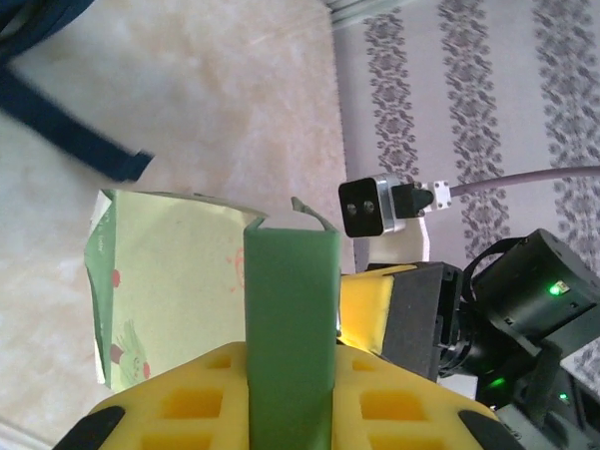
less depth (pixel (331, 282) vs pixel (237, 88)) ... pixel (331, 282)
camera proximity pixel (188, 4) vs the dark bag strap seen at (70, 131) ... dark bag strap seen at (70, 131)
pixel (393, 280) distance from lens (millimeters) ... 179
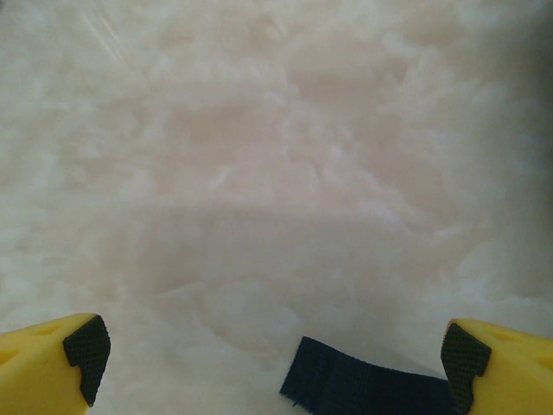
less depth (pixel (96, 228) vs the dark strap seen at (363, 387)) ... dark strap seen at (363, 387)
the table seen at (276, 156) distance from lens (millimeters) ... 189
